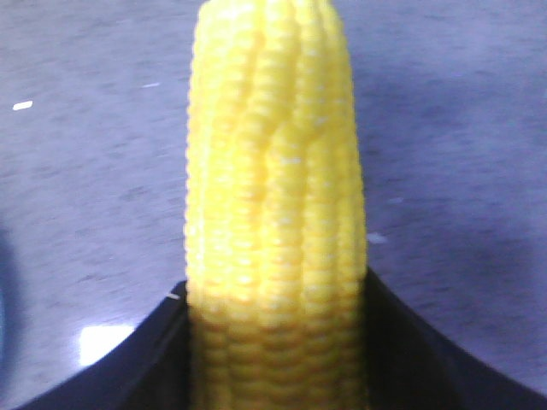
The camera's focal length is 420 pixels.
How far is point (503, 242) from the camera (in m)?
0.210
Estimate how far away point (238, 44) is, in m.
0.095
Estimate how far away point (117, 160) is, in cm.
23.2
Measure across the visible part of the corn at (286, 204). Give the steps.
Physical span: about 4.2 cm
Endpoints: (186, 204), (363, 204)
Span in pixels = 363 - 186 = 177 px
